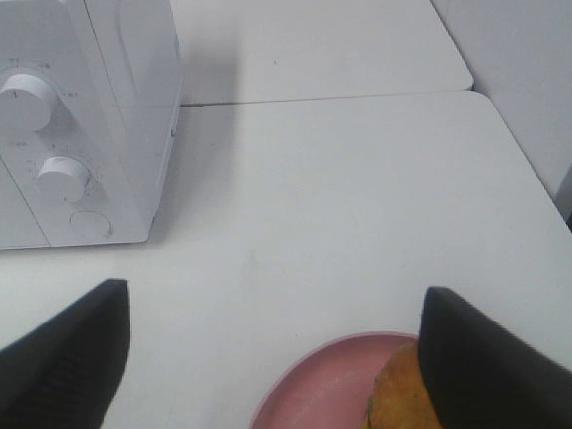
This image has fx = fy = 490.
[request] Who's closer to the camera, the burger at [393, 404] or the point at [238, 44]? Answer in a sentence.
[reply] That's the burger at [393, 404].
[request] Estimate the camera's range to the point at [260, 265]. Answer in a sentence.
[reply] The depth is 45.8 cm.
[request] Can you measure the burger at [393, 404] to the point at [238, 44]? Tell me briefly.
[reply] Close to 59.4 cm.
